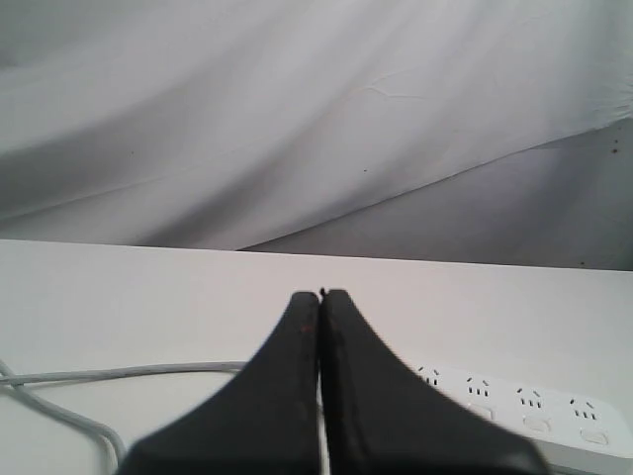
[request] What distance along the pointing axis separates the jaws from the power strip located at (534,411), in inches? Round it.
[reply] About 8 in.
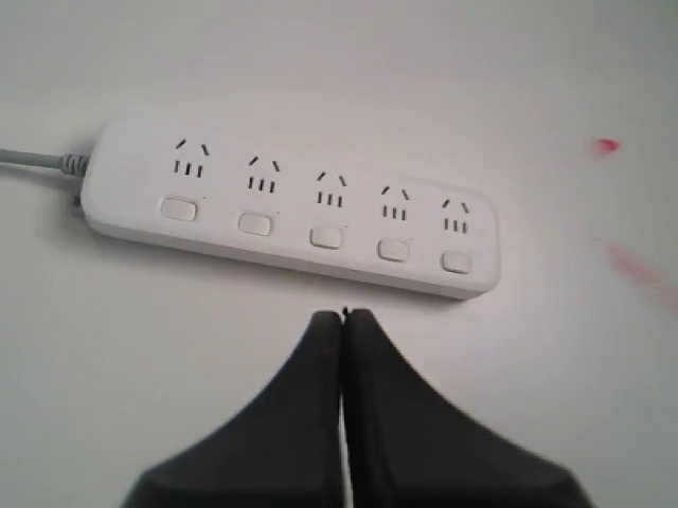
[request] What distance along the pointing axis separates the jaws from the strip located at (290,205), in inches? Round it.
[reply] About 7 in.
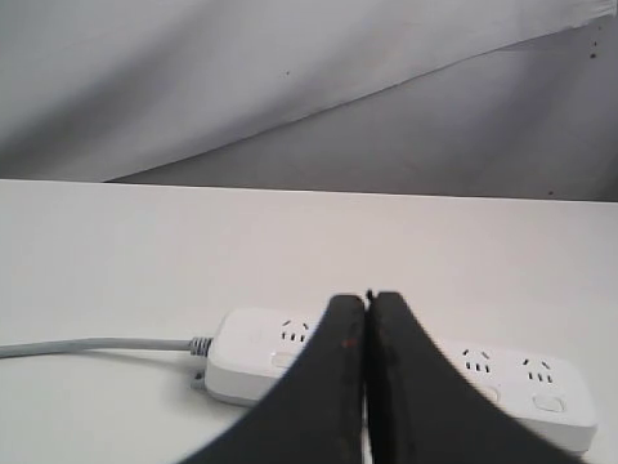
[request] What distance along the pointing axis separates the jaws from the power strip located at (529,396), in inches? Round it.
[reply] About 9 in.
